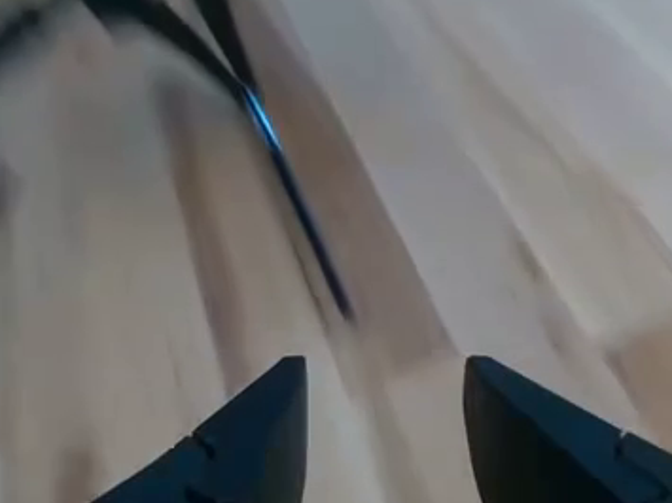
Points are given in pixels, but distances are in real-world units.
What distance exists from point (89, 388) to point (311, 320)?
0.315 feet

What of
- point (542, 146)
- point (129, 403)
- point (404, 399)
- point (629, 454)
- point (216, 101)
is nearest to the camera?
point (629, 454)

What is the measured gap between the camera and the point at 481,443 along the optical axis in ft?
0.309

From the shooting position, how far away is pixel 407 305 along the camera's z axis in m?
0.235

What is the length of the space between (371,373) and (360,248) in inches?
2.18

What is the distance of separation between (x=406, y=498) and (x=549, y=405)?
0.424ft

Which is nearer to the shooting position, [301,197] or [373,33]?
[301,197]

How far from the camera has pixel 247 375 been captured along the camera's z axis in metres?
0.235

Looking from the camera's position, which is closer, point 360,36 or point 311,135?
point 311,135

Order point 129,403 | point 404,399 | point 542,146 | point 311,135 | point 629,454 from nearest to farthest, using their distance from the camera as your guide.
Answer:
point 629,454 < point 404,399 < point 129,403 < point 542,146 < point 311,135

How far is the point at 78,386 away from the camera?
0.821 ft

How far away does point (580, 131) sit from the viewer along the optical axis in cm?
26.0

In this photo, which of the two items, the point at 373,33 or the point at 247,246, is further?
the point at 373,33

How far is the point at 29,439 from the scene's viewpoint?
9.52 inches

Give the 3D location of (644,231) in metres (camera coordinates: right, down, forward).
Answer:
(0.116, -0.007, 0.229)

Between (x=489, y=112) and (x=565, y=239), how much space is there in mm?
74

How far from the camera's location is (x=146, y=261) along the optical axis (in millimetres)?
277

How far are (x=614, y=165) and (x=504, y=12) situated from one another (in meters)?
0.110

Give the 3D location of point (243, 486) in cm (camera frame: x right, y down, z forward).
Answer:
(-0.9, 2.4, 6.1)

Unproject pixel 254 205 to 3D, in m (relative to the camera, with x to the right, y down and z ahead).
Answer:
(-0.037, -0.021, 0.280)

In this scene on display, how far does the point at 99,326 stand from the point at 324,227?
0.107 meters

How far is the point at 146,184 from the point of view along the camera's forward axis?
11.96 inches

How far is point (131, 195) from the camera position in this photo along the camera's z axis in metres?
0.302
